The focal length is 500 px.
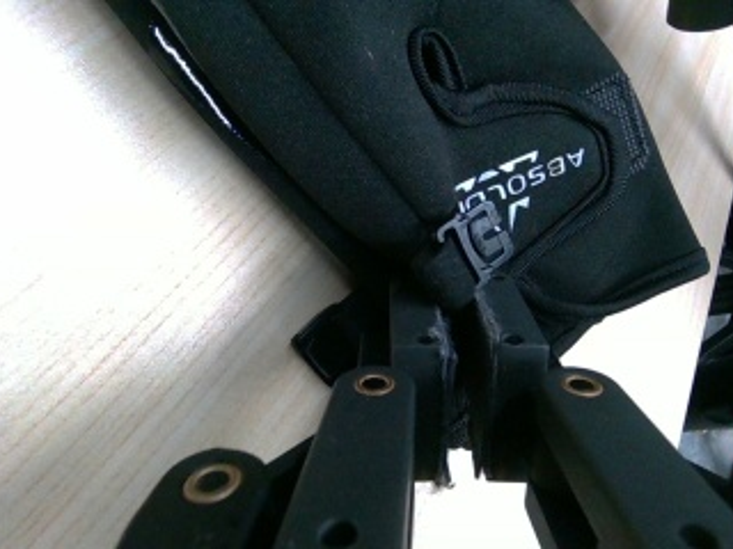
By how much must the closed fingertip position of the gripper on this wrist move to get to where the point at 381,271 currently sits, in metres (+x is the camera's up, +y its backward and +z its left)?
(0.008, 0.018, 0.015)

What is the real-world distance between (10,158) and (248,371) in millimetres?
54

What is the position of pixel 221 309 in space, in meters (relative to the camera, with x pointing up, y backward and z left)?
(-0.007, -0.098, 0.028)

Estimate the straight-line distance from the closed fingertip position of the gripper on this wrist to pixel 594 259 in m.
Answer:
0.041

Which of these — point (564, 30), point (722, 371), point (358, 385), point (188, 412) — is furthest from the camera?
point (722, 371)

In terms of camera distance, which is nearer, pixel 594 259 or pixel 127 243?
pixel 127 243

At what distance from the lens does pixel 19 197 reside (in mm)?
86

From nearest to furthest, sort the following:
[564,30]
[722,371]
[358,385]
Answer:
[358,385], [564,30], [722,371]

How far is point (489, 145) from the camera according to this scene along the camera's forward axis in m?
0.103

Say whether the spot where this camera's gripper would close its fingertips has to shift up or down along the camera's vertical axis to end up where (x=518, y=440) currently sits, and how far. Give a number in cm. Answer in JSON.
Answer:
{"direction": "down", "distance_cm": 2.0}

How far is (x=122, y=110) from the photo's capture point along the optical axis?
0.316 feet

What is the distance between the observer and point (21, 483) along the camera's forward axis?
0.258 ft

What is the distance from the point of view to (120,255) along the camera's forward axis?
0.091 meters

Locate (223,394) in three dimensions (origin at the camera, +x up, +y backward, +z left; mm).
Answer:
(-23, -96, 27)

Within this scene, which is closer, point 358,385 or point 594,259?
point 358,385

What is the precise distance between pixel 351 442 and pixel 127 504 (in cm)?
4.8

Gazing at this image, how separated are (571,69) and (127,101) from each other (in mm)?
98

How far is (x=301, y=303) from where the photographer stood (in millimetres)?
98

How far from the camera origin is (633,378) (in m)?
0.161

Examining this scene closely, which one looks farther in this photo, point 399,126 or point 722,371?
point 722,371

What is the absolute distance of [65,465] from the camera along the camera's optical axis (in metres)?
0.082

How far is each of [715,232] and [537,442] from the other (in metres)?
0.199

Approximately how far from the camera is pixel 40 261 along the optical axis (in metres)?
0.085

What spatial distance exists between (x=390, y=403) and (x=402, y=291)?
28 mm

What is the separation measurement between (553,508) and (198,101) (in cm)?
8.3

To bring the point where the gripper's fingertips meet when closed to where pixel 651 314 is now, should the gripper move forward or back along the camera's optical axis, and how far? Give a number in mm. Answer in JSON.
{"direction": "forward", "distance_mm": 62}

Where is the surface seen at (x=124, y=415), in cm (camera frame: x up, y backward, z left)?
(-2.4, -8.7, 4.1)
